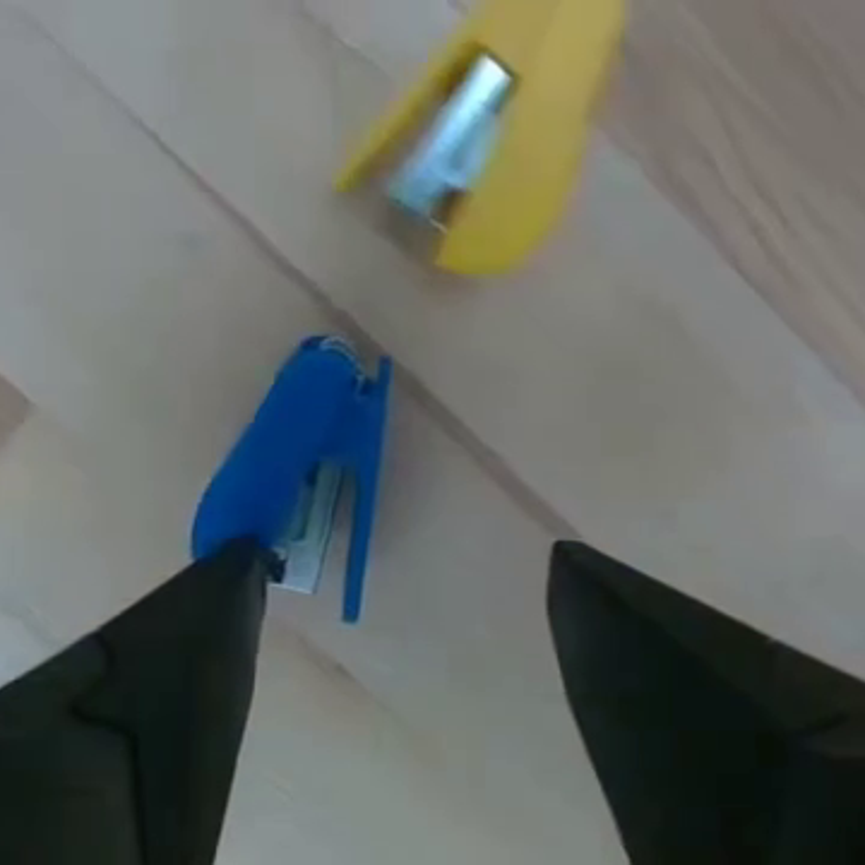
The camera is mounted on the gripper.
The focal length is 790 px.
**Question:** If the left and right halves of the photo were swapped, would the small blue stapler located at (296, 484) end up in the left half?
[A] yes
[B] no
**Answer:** B

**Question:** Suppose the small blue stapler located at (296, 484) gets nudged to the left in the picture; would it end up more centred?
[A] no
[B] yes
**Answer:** A

